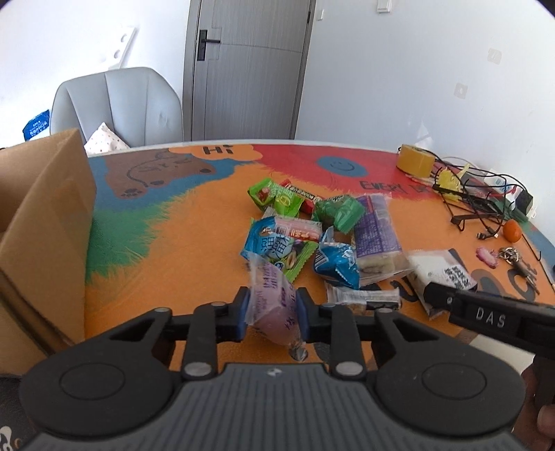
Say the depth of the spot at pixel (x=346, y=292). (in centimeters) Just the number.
17.5
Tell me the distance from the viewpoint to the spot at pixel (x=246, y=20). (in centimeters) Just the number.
130.9
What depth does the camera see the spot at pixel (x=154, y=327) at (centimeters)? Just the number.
7.9
